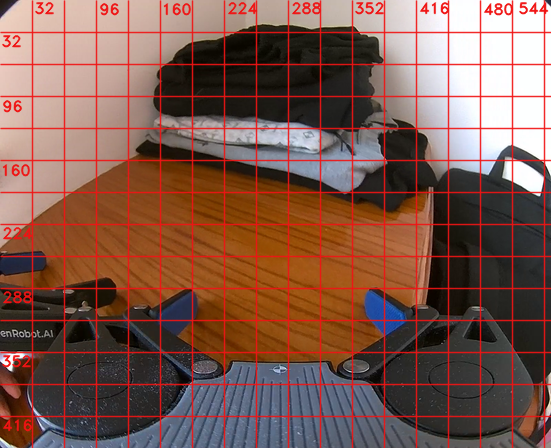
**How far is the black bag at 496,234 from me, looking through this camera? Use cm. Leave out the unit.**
32.9

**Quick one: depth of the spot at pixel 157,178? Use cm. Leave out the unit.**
30.9

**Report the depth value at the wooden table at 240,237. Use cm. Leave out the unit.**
21.8

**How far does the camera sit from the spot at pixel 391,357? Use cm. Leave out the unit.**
6.5

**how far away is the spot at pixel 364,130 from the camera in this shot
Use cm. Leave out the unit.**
27.6

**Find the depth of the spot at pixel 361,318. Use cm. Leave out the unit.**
15.9

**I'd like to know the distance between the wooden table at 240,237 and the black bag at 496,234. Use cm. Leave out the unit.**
43.4

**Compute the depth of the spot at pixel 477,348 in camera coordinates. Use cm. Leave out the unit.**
5.6

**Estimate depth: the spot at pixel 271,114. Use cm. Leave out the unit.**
26.8

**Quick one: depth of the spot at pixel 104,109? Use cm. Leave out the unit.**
29.2

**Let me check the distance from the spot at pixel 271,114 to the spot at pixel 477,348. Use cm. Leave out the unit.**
28.6

